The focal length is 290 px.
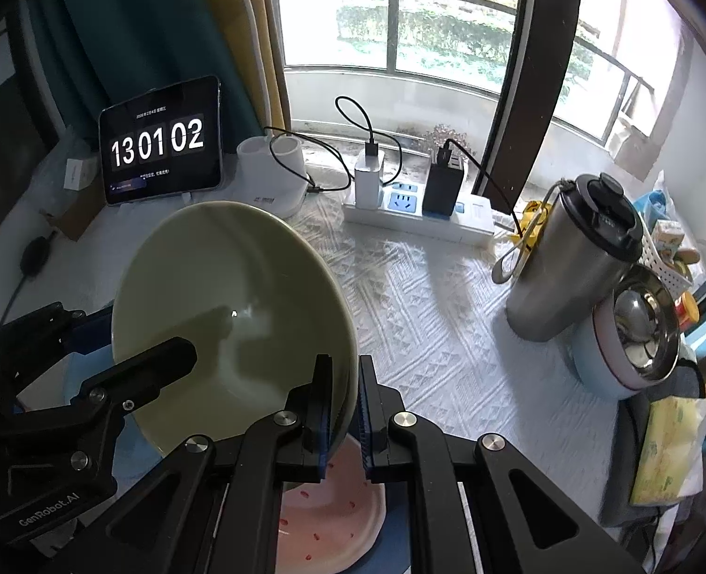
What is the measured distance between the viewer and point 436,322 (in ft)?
0.91

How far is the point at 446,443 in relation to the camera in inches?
2.66

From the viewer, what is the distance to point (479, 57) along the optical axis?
1.19 m

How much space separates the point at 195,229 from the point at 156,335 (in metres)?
0.06

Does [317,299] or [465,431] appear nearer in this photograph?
[317,299]

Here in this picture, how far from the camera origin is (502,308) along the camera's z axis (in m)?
0.28

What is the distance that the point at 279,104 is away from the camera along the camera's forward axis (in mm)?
344

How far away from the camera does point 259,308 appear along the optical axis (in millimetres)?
149

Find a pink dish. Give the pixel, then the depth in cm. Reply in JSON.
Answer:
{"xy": [332, 533], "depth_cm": 16.0}

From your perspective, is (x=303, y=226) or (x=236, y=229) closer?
(x=236, y=229)

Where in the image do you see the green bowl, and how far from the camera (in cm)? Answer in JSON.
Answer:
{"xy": [234, 327], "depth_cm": 15.1}

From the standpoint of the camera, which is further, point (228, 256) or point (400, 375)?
point (400, 375)

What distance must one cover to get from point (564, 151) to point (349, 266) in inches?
74.25

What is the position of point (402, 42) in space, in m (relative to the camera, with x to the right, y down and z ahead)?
(0.317, -1.476, 1.253)

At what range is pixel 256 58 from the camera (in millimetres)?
234

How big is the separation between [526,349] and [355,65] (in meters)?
1.93

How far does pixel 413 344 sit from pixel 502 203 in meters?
0.32

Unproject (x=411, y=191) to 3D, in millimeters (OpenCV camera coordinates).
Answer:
(75, -121, 348)

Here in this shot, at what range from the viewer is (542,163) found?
144.5cm
